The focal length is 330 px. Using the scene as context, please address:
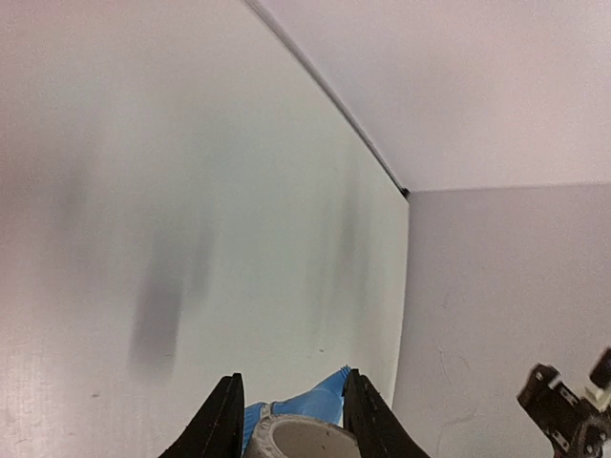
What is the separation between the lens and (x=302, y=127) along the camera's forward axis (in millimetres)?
385

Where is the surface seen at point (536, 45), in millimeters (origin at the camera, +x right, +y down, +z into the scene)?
(327, -244, 316)

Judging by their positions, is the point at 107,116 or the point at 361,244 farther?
the point at 361,244

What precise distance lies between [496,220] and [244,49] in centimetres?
76.3

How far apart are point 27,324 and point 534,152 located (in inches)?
32.43

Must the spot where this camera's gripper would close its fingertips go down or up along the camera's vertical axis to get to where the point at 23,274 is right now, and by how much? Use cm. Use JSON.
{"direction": "up", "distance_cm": 2.4}

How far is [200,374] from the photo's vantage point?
0.235 metres

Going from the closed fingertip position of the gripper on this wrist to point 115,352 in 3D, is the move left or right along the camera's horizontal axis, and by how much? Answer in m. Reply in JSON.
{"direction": "left", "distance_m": 0.117}

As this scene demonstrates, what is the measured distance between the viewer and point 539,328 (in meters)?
0.627

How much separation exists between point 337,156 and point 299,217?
0.144 m

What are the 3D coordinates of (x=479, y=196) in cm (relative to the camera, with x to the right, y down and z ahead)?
(50.0, -7.5, 79.6)

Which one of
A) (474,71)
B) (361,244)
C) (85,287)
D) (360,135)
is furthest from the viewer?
(360,135)

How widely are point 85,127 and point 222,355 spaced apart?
207mm

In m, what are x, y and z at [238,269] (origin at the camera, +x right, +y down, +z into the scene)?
(-0.052, 0.041, 0.282)

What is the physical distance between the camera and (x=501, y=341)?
67.1cm

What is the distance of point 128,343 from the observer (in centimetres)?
18.5

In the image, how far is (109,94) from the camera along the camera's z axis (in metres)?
0.177

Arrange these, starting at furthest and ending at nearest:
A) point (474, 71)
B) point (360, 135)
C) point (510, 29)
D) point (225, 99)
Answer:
point (360, 135) → point (474, 71) → point (510, 29) → point (225, 99)

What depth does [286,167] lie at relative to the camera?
1.163 ft

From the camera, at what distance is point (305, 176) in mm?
387

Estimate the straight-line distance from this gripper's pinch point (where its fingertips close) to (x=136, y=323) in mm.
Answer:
146

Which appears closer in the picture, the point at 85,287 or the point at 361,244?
the point at 85,287

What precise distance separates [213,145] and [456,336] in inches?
29.93

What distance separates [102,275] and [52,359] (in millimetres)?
62

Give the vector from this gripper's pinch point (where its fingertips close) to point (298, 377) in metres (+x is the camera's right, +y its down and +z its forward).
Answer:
(0.001, 0.132, 0.264)

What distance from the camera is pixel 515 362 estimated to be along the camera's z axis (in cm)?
63.6

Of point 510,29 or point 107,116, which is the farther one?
point 510,29
